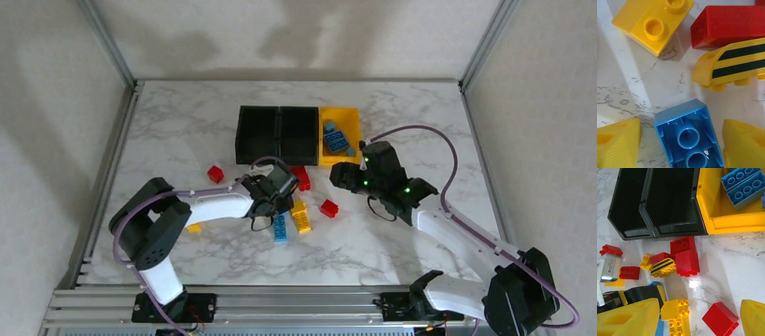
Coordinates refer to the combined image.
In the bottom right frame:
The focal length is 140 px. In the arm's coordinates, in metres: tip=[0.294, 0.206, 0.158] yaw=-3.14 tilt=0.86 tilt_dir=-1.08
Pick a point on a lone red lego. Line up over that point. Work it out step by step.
Lone red lego: pixel (720, 318)
Where the gripper would land: (744, 300)
Gap right in the image ≈ -0.029 m
Gap up in the image ≈ -0.024 m
Image right, in the arm's axes = (cos(yaw), sin(yaw)) = (cos(-3.14), sin(-3.14)) = (-1.000, -0.002)
Image up, in the arm's axes = (-sin(yaw), cos(yaw)) = (0.002, -1.000)
Move = gap right · image right + gap up · image up = -0.029 · (-1.000, -0.002) + (-0.024) · (0.002, -1.000) = (0.029, 0.024) m
New position = tip + move = (0.294, 0.206) + (0.029, 0.024) = (0.323, 0.230) m
Length of the move = √(0.029² + 0.024²) = 0.038 m
Lined up before the move (within 0.02 m)? 0.038 ≥ 0.02, so no
